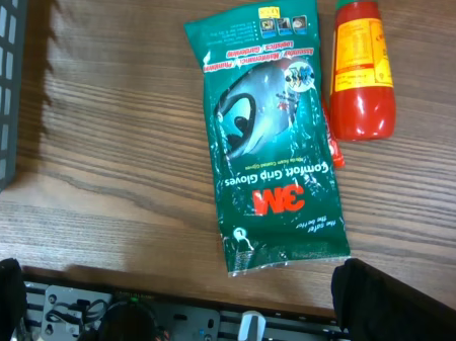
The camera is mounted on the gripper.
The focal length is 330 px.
Along its longest axis, the mint-green packet measures 0.282 m.
Relative to the camera, the mint-green packet sits at a depth of 0.340 m.
Side to side, the width of the mint-green packet is about 0.126 m.
distance from the mint-green packet seen at x=254, y=43 to the bottle seen at x=362, y=97 is roughly 0.120 m
